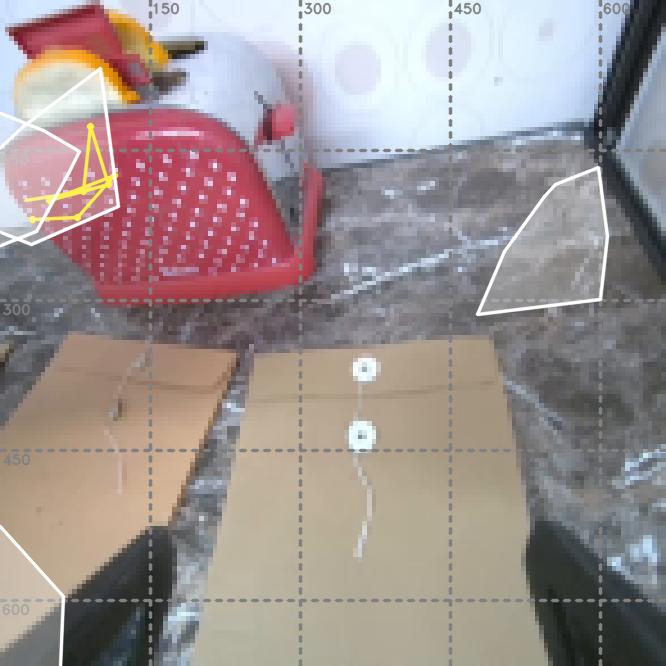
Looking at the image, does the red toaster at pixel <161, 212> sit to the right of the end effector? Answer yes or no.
no
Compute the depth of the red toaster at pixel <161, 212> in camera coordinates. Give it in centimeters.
34.3
